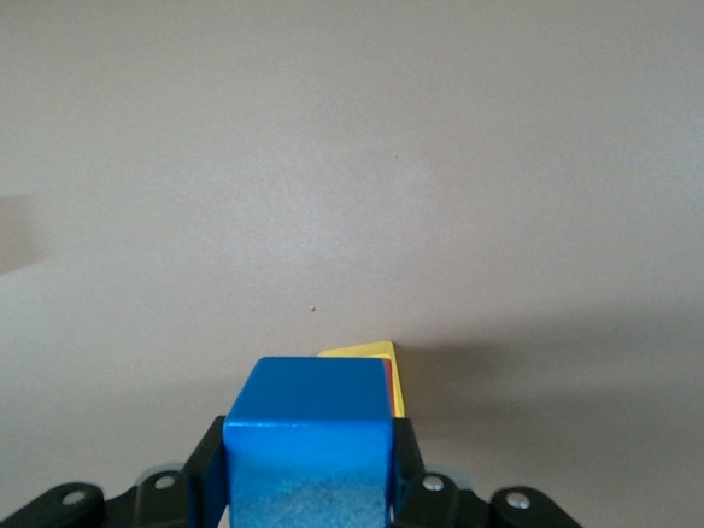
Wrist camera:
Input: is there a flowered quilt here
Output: no
Input: Distance of point x=398, y=327 from the lens?
Output: roughly 30.7 centimetres
Input: How far is the small matte royal-blue cube from me, looking through this camera? If it isn't there, say "absent".
Output: roughly 13.4 centimetres
Input: Is point x=457, y=201 less than 44 centimetres out from the lens?
Output: yes
